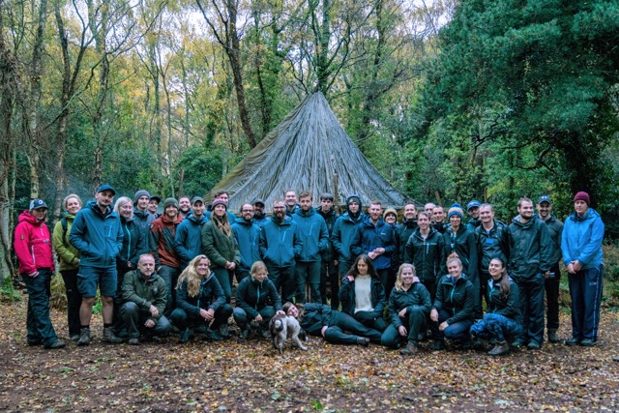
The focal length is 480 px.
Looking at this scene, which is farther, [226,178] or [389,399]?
[226,178]

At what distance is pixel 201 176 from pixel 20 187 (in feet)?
27.7

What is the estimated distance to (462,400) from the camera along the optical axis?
410 centimetres

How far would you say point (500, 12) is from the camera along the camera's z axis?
35.8 feet

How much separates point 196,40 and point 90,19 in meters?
15.8

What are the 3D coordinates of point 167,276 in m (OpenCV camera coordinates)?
(-1.85, 0.91, 6.28)

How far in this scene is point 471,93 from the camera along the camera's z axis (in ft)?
39.8

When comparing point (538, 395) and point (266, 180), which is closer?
point (538, 395)

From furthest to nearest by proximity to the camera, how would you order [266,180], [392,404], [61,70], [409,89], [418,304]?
[409,89] → [61,70] → [266,180] → [418,304] → [392,404]

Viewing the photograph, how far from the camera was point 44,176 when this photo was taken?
1656 centimetres

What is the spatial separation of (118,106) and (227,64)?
6.40 metres

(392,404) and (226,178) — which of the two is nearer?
(392,404)

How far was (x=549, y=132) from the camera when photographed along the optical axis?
11852mm

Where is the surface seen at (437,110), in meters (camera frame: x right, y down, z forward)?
(3.73, -2.79, 13.98)

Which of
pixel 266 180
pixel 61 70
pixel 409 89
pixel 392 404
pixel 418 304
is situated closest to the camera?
pixel 392 404

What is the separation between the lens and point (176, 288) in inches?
234

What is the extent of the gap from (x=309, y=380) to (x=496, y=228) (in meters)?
3.12

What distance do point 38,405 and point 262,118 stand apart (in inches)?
623

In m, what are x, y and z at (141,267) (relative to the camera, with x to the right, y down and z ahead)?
(-2.03, 0.74, 5.81)

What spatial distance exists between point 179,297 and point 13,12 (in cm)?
1082

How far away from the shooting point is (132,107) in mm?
28047

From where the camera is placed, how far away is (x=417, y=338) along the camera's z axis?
567 centimetres

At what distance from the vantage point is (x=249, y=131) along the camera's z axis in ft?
54.4
